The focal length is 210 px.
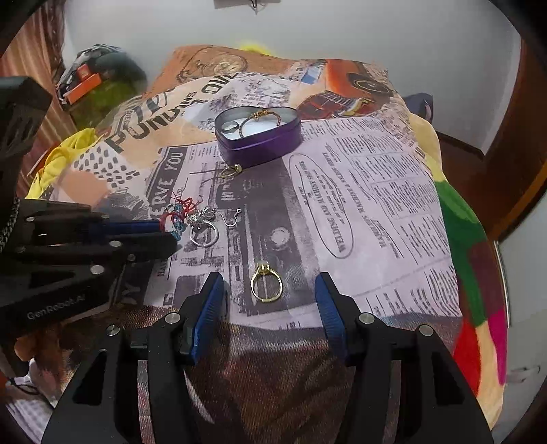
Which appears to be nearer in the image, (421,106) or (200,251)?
(200,251)

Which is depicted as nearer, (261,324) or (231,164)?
(261,324)

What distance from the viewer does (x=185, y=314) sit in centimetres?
7.8

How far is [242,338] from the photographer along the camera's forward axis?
0.326ft

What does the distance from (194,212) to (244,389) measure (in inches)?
5.30

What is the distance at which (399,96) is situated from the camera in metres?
0.434

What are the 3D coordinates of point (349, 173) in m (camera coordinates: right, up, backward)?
(0.079, 0.050, -0.187)

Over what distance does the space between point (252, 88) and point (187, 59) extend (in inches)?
16.49

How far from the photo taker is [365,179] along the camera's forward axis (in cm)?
17.9

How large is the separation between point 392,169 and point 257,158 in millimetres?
143

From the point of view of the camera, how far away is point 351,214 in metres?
0.150

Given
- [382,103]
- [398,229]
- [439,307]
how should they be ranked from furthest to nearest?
[382,103] > [398,229] > [439,307]

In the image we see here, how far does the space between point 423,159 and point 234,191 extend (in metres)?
0.242

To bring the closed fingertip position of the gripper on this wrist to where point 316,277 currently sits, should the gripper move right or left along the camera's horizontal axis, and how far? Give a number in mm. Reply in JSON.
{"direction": "right", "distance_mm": 27}

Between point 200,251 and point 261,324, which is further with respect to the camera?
point 200,251

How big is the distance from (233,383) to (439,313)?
0.127 m

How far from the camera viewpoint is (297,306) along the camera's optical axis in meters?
0.111

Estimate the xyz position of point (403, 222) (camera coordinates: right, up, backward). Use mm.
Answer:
(109, 3, -143)

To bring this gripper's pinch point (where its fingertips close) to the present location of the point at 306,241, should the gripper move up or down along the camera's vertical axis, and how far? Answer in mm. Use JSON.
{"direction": "up", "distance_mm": 26}

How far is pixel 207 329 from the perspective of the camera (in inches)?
3.07

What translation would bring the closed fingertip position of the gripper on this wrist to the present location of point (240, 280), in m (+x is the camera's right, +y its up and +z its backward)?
(-0.017, 0.003, 0.005)

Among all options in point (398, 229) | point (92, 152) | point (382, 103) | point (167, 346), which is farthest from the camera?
point (382, 103)

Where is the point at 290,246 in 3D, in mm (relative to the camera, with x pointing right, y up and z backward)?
(15, -13, -137)

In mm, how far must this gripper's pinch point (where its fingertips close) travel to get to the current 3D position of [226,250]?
37

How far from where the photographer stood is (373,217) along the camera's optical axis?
147 mm

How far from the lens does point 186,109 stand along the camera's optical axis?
266 millimetres

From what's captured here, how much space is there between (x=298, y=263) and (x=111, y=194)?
175mm
